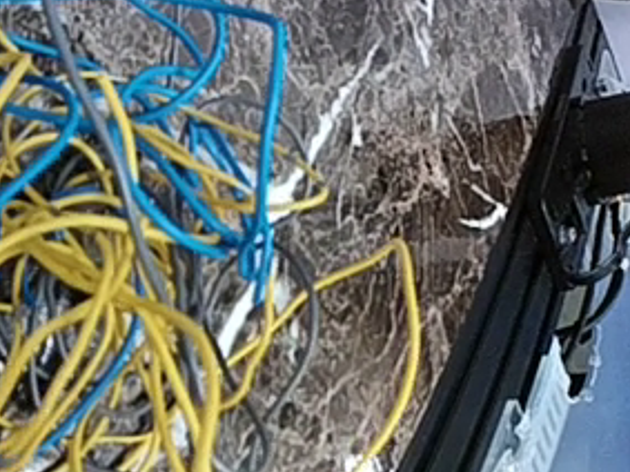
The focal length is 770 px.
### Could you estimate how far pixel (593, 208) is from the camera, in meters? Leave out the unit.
0.473

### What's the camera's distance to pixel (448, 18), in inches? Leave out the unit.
13.9

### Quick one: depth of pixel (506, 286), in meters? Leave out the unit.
0.368

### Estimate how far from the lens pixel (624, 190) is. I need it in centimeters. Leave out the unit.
44.6

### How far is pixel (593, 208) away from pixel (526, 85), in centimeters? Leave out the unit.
9.7

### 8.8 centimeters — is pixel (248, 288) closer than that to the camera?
Nope

